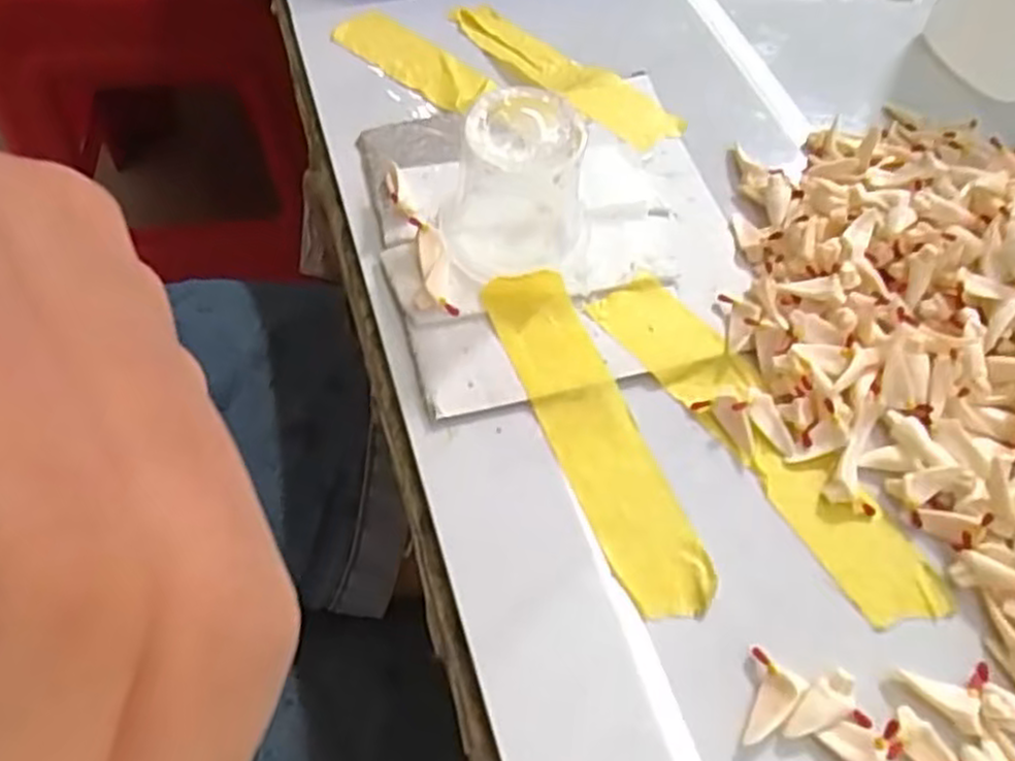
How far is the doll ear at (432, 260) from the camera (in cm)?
18.8
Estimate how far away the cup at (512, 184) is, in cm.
18.3
